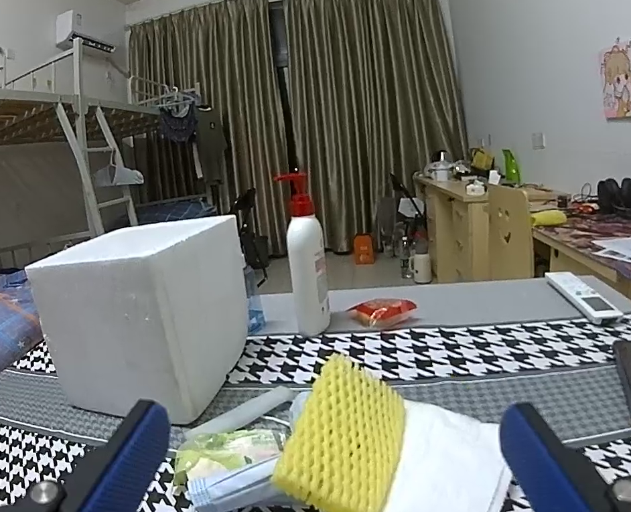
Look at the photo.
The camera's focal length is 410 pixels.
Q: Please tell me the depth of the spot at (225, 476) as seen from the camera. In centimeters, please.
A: 22.1 centimeters.
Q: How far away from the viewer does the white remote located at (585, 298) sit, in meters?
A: 0.464 meters.
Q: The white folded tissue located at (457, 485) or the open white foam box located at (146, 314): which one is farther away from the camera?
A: The open white foam box.
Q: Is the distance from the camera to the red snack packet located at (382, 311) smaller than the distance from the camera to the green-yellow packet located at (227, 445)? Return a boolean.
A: False
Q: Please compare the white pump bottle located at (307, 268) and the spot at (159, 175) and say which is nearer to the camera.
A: The white pump bottle located at (307, 268).
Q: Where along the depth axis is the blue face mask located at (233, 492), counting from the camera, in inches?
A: 8.4 inches.
